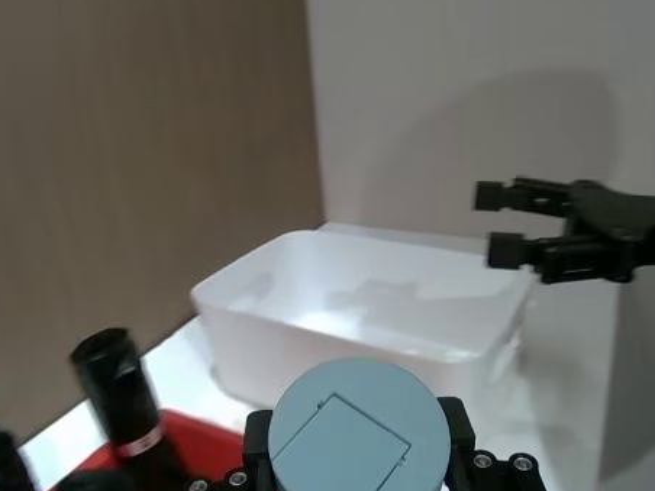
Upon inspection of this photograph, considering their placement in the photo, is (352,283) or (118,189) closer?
(118,189)

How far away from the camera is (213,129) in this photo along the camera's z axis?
0.735 m

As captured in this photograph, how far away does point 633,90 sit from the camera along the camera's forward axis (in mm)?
709

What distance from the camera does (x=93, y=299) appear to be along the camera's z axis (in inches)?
23.76

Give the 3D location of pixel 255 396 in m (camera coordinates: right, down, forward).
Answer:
(-0.071, 0.148, 0.563)

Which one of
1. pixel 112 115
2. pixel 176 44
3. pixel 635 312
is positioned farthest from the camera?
pixel 635 312

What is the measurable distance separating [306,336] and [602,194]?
0.252 metres

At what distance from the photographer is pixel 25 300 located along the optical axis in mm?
534

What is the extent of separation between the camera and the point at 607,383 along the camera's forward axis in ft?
1.896

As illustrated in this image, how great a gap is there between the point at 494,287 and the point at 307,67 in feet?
1.612

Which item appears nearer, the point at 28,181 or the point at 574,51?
the point at 28,181

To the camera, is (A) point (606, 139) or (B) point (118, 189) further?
(A) point (606, 139)

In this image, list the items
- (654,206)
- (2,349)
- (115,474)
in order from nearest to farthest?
1. (115,474)
2. (654,206)
3. (2,349)

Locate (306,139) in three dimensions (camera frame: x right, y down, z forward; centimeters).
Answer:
(-3.4, -17.3, 93.2)

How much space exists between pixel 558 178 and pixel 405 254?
30.3cm

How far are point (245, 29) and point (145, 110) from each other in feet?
0.682

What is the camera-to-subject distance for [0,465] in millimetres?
307

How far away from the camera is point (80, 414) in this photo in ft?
1.954

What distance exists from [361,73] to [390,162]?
0.146 meters

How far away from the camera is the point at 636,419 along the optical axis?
0.889 m

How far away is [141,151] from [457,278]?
0.376 metres

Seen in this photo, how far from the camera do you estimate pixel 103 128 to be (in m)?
0.586

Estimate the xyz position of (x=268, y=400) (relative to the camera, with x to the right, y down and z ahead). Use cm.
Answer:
(-5.7, 15.1, 55.6)
